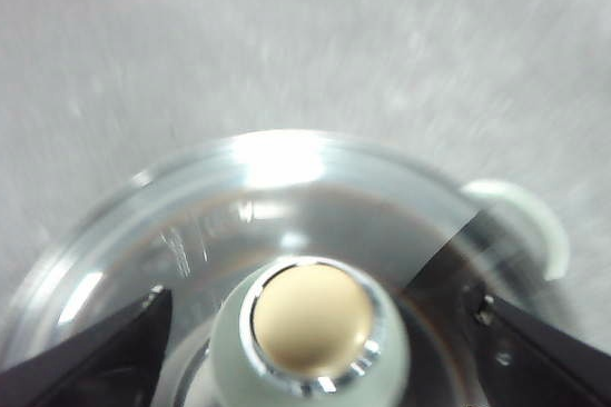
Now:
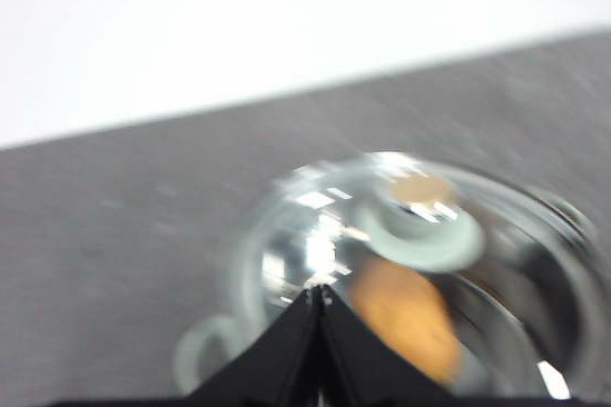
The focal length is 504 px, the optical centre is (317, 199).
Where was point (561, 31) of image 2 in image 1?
out of view
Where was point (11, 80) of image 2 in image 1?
out of view
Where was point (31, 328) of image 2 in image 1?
out of view
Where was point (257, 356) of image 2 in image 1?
on the gripper
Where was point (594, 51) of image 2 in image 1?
out of view
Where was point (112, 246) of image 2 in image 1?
out of view
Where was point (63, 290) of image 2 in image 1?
out of view
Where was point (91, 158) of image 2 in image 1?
out of view
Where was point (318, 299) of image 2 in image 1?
on the gripper
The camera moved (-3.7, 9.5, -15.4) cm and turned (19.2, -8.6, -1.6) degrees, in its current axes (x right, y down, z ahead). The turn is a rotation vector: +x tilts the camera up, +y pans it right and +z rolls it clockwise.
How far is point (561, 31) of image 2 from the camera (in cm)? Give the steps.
Match in image 1: out of view, so can't triangulate
Depth ≈ 96.6 cm
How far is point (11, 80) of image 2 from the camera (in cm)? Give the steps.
Match in image 1: out of view, so can't triangulate
Depth ≈ 67.5 cm
